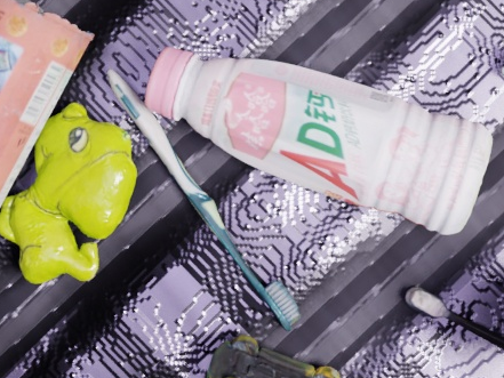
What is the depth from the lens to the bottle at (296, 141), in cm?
60.8
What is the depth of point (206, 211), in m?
0.62
